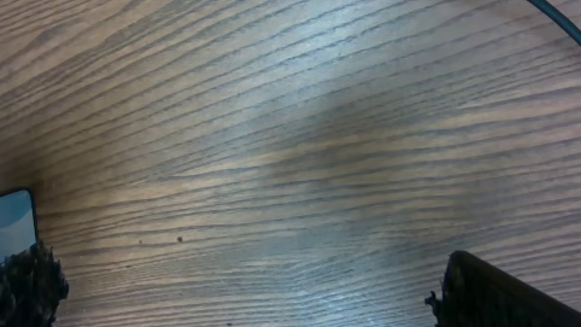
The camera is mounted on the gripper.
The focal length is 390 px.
> If the hand keeps moving straight where it points, how far until the fingertips are level with the phone at [3, 234]?
That'd be 0.120m.
> Left or right of the claw is the phone at [3, 234]?
Going by the photo, left.
